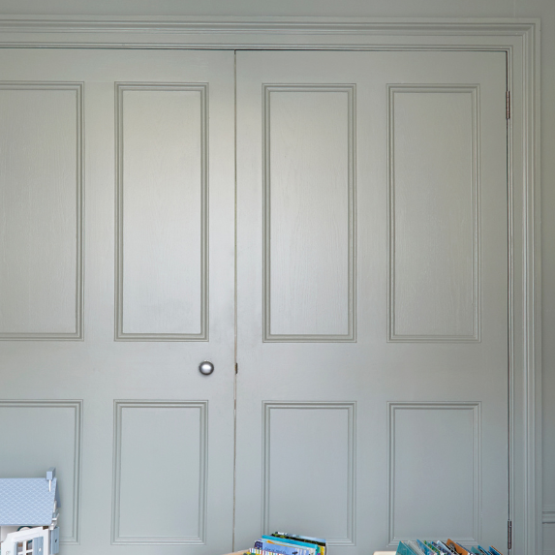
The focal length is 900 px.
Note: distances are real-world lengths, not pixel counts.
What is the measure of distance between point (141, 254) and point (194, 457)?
82 centimetres

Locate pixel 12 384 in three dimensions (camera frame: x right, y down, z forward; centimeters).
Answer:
(-103, 42, 341)

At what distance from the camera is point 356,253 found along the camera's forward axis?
361 centimetres

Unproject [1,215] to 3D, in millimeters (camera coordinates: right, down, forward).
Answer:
(-1080, -244, 3432)

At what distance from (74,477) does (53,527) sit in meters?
0.26

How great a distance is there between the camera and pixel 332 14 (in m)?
3.62

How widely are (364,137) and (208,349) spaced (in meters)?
1.03

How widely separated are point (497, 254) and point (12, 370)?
1.95 m

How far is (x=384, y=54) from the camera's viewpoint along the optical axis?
12.0ft

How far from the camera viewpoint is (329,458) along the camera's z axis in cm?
355

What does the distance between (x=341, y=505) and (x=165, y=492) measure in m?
0.69

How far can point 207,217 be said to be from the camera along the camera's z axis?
3.54 m

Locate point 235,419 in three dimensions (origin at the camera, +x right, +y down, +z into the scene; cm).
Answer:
(-16, 56, 351)

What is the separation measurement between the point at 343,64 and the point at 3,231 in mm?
1488

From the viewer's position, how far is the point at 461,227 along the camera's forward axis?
144 inches

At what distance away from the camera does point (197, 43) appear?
11.7ft

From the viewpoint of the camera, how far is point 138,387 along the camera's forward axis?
3466mm

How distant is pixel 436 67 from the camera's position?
367cm
